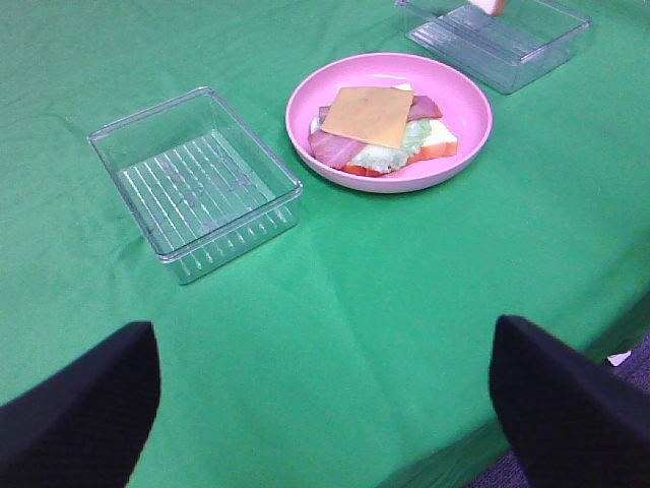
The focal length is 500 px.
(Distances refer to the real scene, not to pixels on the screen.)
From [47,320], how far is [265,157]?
0.751ft

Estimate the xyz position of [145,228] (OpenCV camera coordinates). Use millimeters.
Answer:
(-147, 5, 417)

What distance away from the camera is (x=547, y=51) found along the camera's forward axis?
565 millimetres

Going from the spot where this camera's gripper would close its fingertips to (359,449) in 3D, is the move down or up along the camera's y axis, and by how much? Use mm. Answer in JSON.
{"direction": "down", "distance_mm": 121}

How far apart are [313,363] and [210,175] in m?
0.232

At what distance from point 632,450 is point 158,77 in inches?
25.71

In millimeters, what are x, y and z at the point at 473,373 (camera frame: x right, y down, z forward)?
(110, 111, 368)

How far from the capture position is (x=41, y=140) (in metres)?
0.564

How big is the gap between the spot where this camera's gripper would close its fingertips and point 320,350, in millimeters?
272

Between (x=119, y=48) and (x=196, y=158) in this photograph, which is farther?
(x=119, y=48)

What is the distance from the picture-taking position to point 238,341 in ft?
1.290

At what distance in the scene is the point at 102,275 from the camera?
17.32 inches

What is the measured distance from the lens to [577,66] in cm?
60.7

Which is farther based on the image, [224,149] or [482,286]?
[224,149]

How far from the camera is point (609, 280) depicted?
416mm

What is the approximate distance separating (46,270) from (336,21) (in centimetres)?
49.0

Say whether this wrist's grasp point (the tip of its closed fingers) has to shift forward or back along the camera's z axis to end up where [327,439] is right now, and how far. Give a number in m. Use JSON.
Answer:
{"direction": "forward", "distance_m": 0.222}

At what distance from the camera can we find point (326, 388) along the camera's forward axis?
14.37 inches

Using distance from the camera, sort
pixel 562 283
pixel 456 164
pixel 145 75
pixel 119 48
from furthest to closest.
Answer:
pixel 119 48 > pixel 145 75 > pixel 456 164 > pixel 562 283

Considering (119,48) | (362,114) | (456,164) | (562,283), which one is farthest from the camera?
(119,48)

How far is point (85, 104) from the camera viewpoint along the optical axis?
0.605m

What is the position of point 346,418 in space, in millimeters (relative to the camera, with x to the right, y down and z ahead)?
(17, 137, 351)

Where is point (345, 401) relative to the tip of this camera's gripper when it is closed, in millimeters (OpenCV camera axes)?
(16, 96, 238)

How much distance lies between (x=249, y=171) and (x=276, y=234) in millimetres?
91

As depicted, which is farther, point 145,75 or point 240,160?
point 145,75

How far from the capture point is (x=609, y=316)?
402 millimetres

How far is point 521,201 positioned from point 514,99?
15.9 cm
